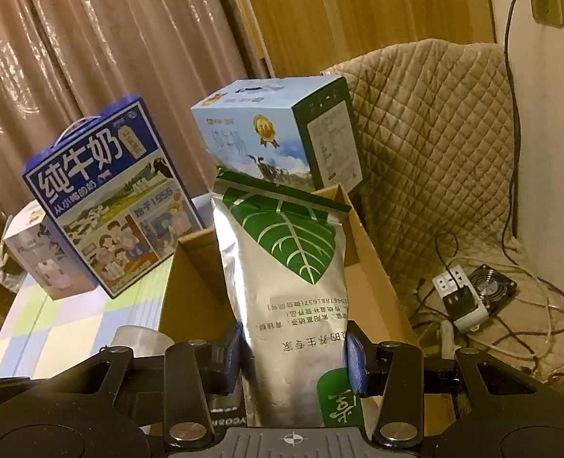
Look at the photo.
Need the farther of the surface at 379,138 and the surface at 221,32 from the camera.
surface at 221,32
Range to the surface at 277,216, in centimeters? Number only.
13.8
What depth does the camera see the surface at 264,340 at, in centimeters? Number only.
11.7
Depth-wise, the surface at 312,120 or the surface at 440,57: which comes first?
surface at 312,120
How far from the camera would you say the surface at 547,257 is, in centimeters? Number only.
67.6
